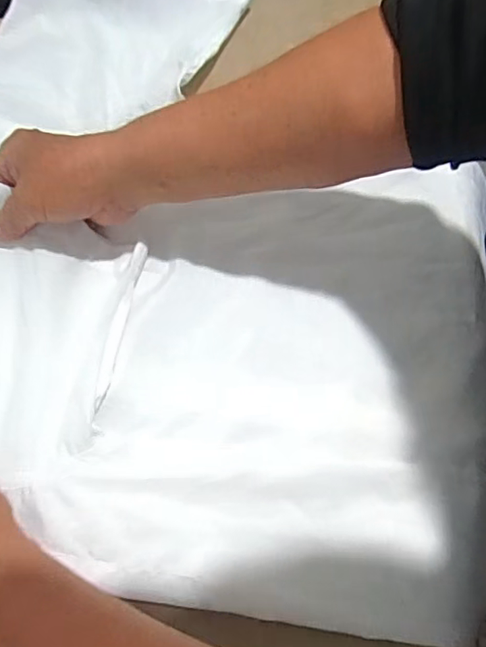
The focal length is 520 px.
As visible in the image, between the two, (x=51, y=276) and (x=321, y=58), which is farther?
(x=51, y=276)

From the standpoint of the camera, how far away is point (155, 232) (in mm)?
450

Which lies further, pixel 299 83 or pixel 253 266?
pixel 253 266

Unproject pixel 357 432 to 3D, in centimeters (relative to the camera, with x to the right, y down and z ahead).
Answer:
(8.7, 8.8, 39.5)

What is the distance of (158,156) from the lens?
36.3cm

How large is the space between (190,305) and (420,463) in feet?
0.722

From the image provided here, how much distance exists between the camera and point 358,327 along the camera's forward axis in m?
0.428

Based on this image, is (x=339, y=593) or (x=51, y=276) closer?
(x=339, y=593)

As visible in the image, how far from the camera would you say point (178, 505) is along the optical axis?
1.176 ft

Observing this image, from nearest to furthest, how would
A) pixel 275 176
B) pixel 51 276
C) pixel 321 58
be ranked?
pixel 321 58 < pixel 275 176 < pixel 51 276

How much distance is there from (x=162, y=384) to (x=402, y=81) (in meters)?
0.257

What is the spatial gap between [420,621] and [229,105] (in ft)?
1.226

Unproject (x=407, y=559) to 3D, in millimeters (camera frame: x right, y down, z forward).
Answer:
(119, 176, 365)

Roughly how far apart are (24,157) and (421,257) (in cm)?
32.3

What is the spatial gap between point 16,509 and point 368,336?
300 millimetres

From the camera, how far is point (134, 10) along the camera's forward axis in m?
0.537

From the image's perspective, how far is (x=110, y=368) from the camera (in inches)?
15.90

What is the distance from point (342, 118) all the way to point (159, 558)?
309 millimetres

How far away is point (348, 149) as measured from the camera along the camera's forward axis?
0.336 meters

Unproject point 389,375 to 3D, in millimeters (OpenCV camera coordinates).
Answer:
(117, 47, 418)

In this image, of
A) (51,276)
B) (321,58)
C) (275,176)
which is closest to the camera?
(321,58)

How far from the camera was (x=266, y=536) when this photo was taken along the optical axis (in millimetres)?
362

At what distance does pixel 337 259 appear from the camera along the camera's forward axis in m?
0.452
